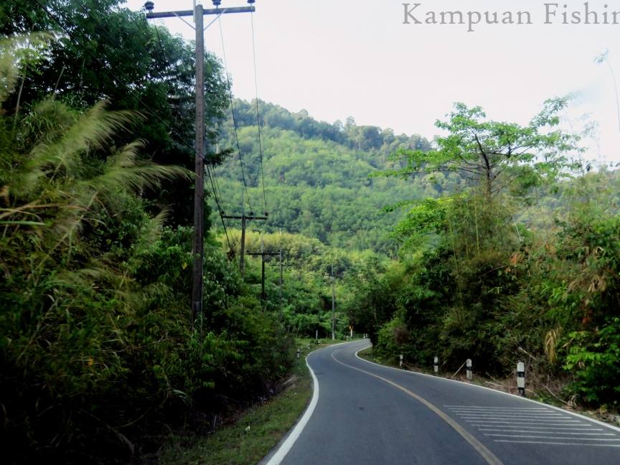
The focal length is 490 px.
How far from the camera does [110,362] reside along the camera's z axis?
5.79 m

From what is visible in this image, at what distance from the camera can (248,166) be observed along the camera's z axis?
221ft

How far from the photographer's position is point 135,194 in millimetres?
9589

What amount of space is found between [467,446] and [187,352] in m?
4.88

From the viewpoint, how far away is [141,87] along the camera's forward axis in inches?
681

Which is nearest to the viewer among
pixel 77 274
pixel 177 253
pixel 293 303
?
pixel 77 274

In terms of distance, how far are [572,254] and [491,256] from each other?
931 cm

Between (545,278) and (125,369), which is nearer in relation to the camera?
(125,369)

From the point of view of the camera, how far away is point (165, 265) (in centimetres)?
831

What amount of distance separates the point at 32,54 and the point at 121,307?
335 cm

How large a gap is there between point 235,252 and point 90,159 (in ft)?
54.4

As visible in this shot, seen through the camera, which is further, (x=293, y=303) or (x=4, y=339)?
(x=293, y=303)

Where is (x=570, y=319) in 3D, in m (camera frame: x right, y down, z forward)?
(5.59, 1.87, 10.34)

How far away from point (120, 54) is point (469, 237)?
14682mm

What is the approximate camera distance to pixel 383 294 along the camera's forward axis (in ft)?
123

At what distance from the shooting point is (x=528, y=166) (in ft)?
70.0

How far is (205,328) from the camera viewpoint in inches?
442

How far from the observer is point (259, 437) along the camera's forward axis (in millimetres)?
7490

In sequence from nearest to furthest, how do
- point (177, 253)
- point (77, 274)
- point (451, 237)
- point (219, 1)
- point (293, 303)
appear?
point (77, 274) < point (177, 253) < point (219, 1) < point (451, 237) < point (293, 303)

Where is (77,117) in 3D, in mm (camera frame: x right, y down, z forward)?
(-3282, -1628, 7104)

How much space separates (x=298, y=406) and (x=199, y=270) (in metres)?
3.84

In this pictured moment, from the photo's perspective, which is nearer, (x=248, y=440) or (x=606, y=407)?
(x=248, y=440)

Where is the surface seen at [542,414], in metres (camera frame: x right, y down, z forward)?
(4.58, 3.58, 9.47)
